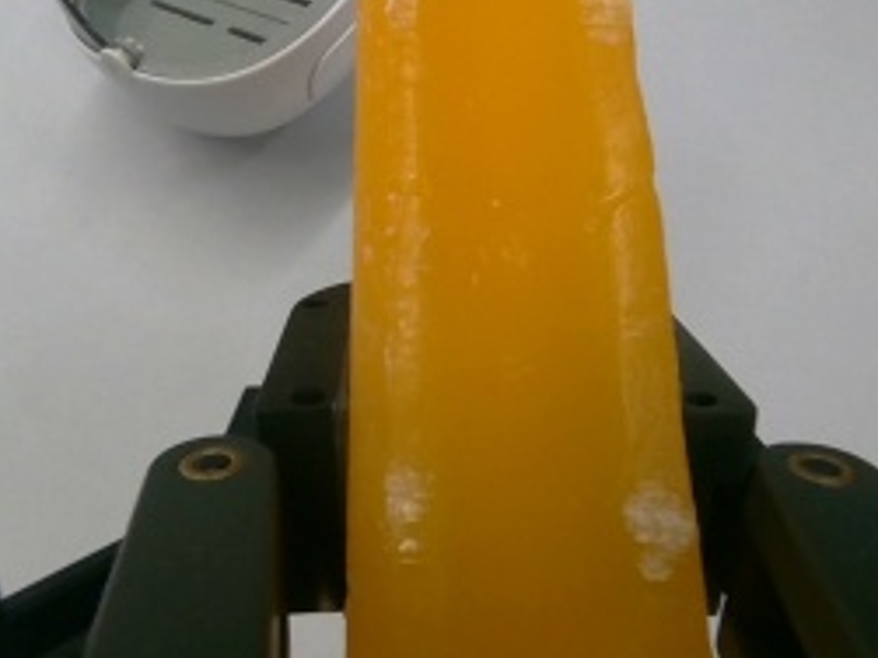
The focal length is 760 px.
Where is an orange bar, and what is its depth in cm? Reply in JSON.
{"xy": [529, 656], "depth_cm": 6.9}
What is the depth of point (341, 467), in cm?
8.4
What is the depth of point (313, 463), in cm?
8.3
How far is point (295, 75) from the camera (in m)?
0.201
